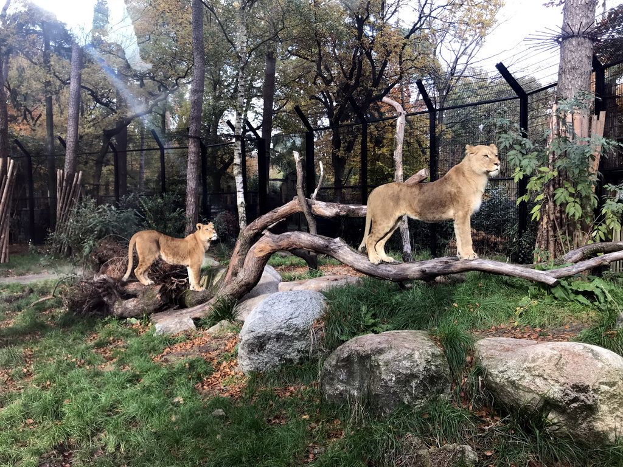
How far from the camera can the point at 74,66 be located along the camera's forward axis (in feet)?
48.1

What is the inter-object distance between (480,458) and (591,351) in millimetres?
1211

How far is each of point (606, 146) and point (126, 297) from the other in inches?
289

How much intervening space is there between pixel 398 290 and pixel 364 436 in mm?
2382

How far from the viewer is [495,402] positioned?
3482mm

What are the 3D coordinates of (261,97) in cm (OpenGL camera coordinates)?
(-214, 587, -1786)

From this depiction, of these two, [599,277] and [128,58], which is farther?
[128,58]

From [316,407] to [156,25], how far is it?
18.8 m

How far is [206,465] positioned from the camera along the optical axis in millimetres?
3420

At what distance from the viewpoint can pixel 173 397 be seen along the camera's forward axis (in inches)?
178

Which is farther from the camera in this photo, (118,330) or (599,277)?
(118,330)

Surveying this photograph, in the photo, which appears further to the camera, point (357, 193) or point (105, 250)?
point (357, 193)

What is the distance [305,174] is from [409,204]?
693 centimetres

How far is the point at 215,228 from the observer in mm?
11852

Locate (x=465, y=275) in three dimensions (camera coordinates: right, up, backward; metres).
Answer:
(2.13, -0.58, -5.73)

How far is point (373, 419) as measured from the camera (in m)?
3.65

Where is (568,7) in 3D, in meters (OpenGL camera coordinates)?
(3.53, 3.11, -5.69)

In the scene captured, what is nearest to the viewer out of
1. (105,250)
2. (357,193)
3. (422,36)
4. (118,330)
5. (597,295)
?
(597,295)

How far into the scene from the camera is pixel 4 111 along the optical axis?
47.7 ft

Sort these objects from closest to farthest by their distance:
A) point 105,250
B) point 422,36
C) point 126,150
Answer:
point 105,250, point 126,150, point 422,36

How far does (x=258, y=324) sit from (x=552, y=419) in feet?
9.86

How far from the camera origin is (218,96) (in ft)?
59.8

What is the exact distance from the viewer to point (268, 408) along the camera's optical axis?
4.16 meters
